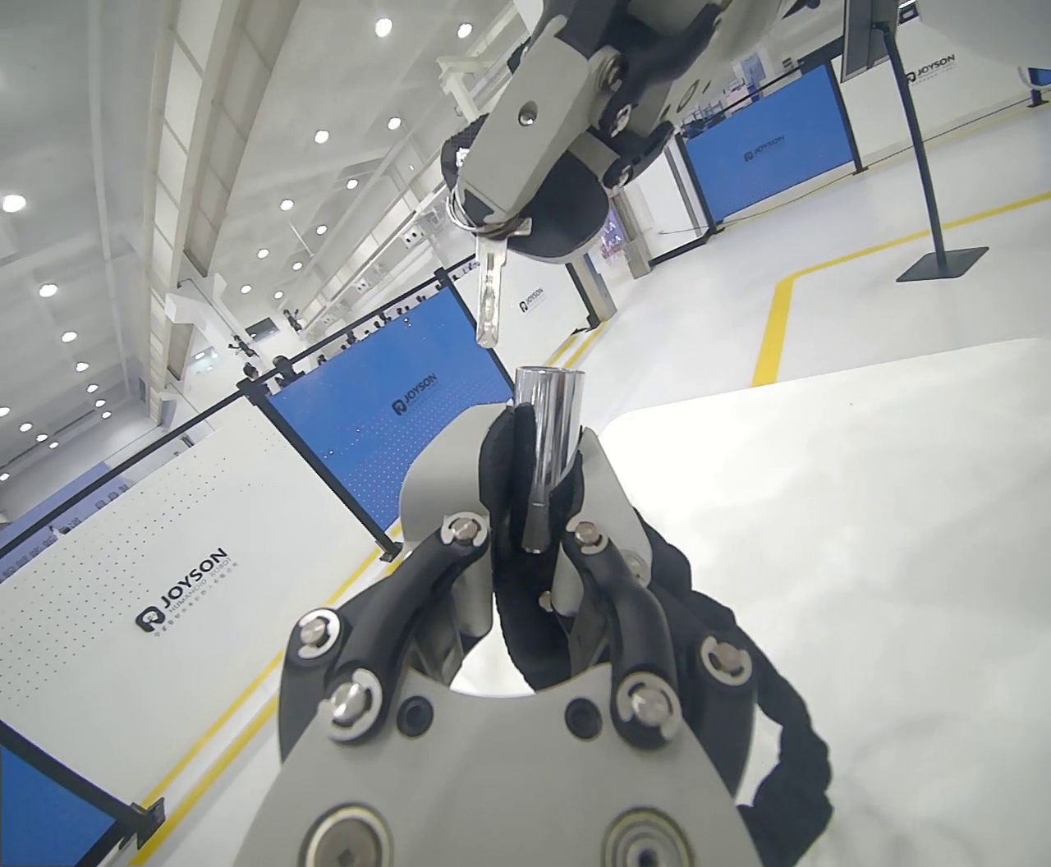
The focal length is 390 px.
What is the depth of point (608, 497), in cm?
10.0
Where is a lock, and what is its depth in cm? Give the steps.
Location: (549, 437)
Opposite edges: (536, 554), (550, 367)
Apparent size = √((550 - 536)² + (554 - 367)²) = 188 px
Actual size ≈ 5.0 cm
Distance from the camera = focal length · actual size / apparent size = 390 · 5.0 / 188 = 10.4 cm
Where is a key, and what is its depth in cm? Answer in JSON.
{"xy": [491, 296], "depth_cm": 13.0}
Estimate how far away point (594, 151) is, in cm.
12.2
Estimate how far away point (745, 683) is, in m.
0.065
